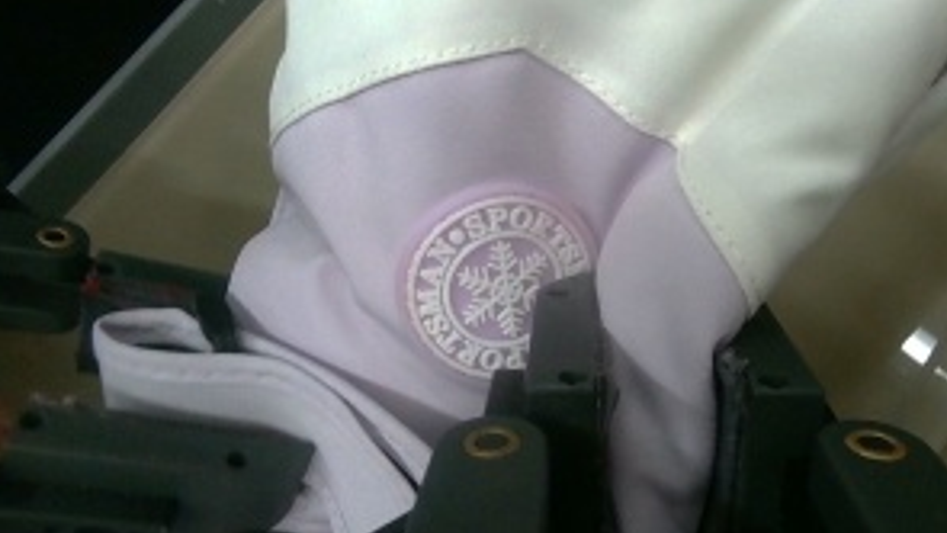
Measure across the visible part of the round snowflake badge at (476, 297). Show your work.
Physical span: about 2.4 cm
Edges: (439, 353), (540, 201)
Span in pixels = sqrt((540 - 439)^2 + (353 - 201)^2) = 182 px
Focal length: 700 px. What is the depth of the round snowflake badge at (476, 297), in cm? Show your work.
Distance from the camera = focal length * physical span / span in pixels = 700 * 2.4 / 182 = 9.2 cm
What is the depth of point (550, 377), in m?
0.07
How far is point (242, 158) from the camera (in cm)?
18.6
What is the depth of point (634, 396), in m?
0.08
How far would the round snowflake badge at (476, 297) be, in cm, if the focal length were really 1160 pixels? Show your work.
Distance from the camera = focal length * physical span / span in pixels = 1160 * 2.4 / 182 = 15.3 cm
